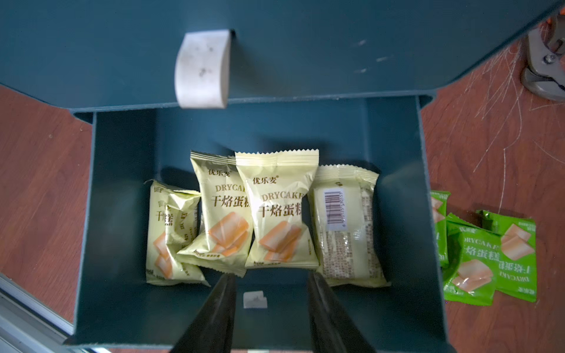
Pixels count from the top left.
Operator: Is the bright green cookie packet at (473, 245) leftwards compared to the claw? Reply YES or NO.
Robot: NO
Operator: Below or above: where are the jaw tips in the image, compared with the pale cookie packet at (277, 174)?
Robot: below
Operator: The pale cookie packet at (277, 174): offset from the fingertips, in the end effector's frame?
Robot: right by 1 millimeter, then up by 28 millimeters, then forward by 57 millimeters
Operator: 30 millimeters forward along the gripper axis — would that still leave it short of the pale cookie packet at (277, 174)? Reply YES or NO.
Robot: YES
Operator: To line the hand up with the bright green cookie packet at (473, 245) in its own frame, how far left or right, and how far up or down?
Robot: right by 194 millimeters, then down by 57 millimeters
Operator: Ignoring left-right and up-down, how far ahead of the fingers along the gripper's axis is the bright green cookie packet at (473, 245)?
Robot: 83 millimeters
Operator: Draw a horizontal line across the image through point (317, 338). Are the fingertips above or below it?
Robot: above
